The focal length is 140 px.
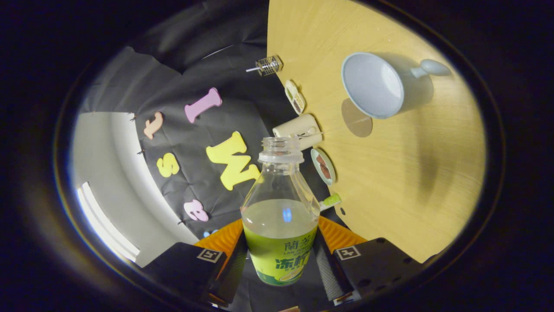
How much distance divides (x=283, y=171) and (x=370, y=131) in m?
0.260

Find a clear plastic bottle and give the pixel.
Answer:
(280, 212)

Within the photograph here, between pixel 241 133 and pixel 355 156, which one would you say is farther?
pixel 241 133

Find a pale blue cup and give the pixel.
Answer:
[374, 84]

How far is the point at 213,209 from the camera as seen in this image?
87.5cm

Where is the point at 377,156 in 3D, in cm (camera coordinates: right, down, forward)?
(22.1, -0.6, 26.3)

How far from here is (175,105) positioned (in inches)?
28.68

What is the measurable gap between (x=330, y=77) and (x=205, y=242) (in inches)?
16.57

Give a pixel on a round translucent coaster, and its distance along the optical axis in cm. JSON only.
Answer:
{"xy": [356, 118], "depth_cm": 28.4}

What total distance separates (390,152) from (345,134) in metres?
0.190

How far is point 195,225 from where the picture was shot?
91.1 cm

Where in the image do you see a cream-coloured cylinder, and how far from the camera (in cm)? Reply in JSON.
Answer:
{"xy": [297, 129], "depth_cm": 49.6}

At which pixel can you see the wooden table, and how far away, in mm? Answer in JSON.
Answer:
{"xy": [389, 208], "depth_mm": 260}

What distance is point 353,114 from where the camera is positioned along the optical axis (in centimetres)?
29.0

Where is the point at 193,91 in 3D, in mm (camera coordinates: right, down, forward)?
(-614, -537, 716)

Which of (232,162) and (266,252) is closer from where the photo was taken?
(266,252)

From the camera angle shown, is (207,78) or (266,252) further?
(207,78)

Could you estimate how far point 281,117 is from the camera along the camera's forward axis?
2.488ft

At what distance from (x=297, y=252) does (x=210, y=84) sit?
1025 millimetres

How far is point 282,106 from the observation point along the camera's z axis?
74.4cm

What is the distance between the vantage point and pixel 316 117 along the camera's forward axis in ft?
1.681

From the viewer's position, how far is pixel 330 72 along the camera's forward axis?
0.267 metres
